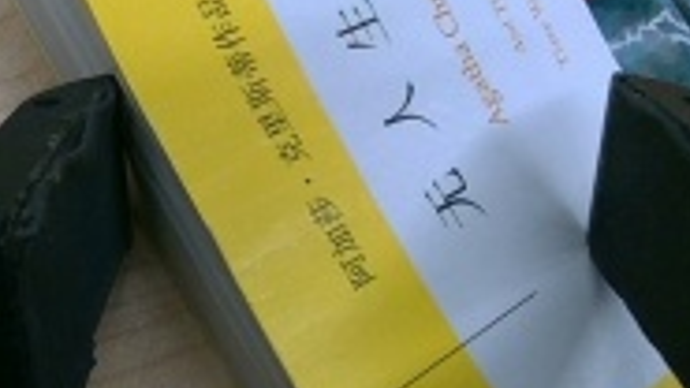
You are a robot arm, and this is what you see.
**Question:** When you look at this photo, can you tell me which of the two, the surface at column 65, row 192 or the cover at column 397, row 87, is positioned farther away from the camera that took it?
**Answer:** cover at column 397, row 87

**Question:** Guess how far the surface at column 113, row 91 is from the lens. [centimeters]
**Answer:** 8.8

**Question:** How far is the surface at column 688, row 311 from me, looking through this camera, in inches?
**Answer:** 3.2

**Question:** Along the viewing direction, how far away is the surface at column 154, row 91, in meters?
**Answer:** 0.088

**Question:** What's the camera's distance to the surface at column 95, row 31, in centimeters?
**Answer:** 8.9

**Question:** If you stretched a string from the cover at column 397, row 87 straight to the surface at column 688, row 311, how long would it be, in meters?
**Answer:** 0.042

